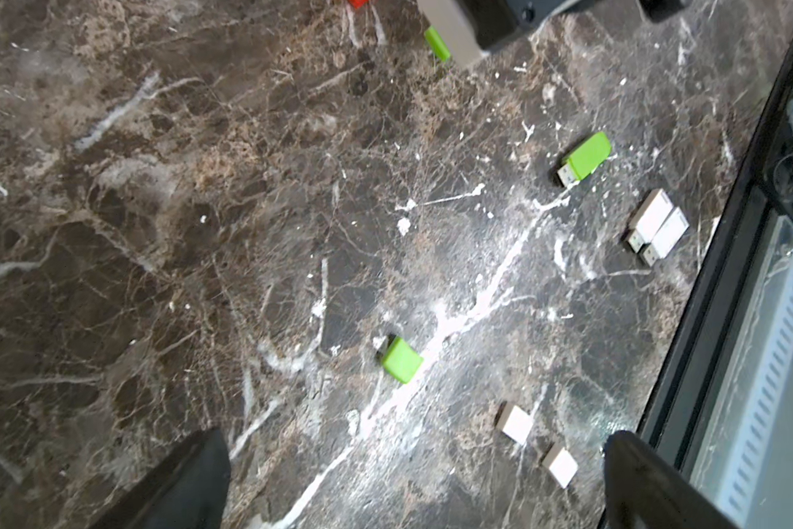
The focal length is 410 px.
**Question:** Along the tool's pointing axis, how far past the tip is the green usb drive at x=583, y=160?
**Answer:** About 21.3 cm along the axis.

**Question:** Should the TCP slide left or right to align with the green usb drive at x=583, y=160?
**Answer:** Right, that's it.

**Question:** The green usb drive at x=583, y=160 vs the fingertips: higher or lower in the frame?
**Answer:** In the frame, the green usb drive at x=583, y=160 appears higher than the fingertips.

